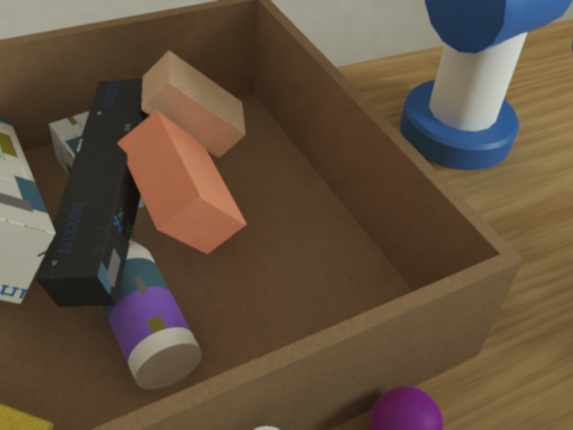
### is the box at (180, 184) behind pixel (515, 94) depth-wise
No.

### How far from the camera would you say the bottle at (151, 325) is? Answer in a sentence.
It's about 49.1 centimetres away.

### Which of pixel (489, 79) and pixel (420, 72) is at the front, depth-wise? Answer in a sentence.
The nearer one is pixel (489, 79).

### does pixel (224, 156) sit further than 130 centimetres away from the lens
No.

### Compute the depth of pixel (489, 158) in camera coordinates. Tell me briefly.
70.4 centimetres from the camera.

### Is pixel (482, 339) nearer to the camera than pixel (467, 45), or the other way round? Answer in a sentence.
I'd say pixel (482, 339).

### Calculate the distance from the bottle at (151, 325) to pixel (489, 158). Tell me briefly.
About 39.9 centimetres apart.

